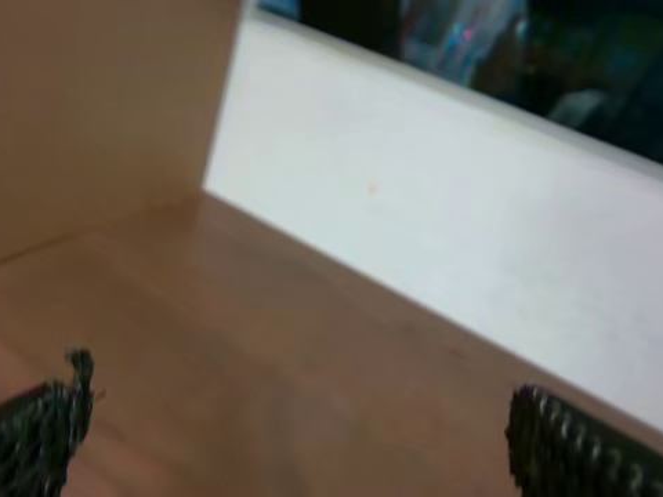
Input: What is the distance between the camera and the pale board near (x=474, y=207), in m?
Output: 0.779
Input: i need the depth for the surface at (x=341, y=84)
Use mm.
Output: 789
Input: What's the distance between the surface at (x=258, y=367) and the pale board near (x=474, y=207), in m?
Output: 0.449
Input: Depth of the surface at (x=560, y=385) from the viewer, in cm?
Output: 79.1
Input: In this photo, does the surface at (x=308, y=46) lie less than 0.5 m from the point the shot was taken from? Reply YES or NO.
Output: NO
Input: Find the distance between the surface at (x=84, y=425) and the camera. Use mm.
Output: 99
